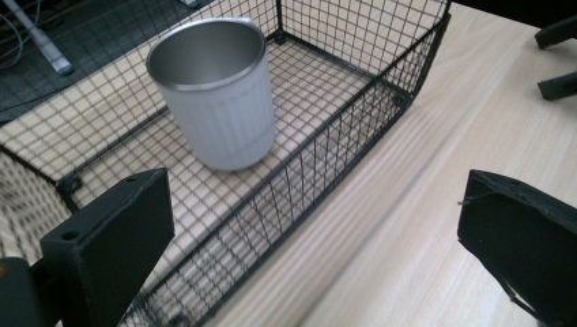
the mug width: 3.1 inches
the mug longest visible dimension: 4.8 inches
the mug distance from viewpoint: 7.6 inches
